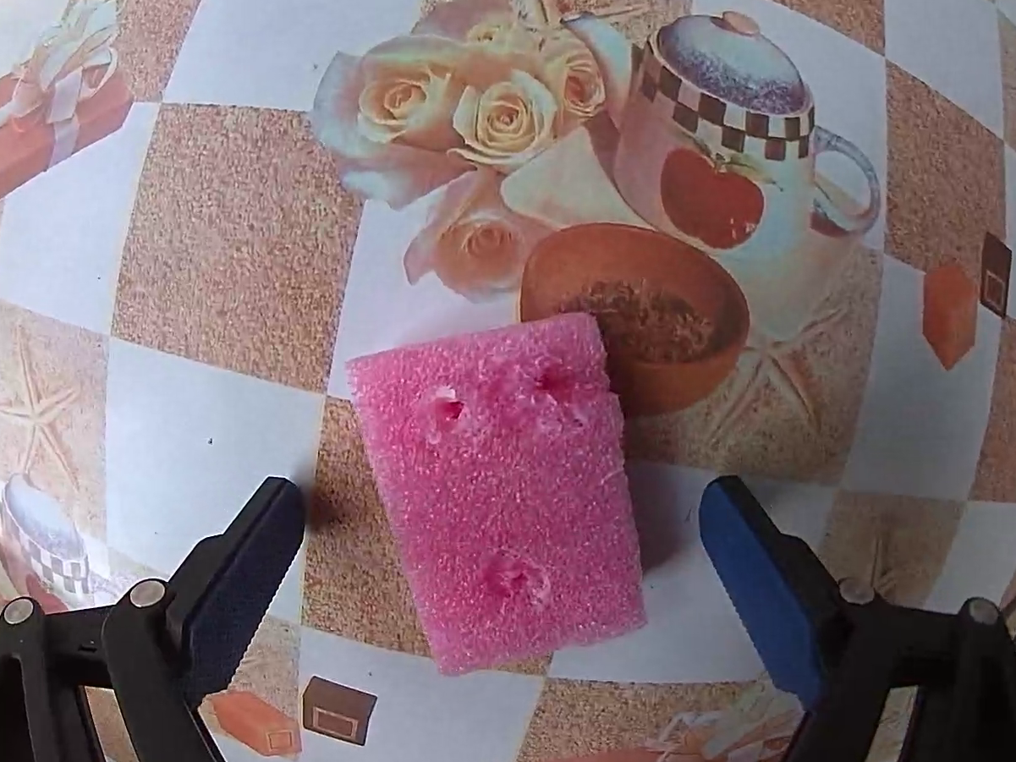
Locate the checked tablecloth and estimate the distance from the camera (meters).

(243, 237), 0.108 m

Point to a pink sponge, then give the depth in meters.

(502, 499), 0.091 m

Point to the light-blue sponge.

Not in the image

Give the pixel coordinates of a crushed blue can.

No crushed blue can in this image

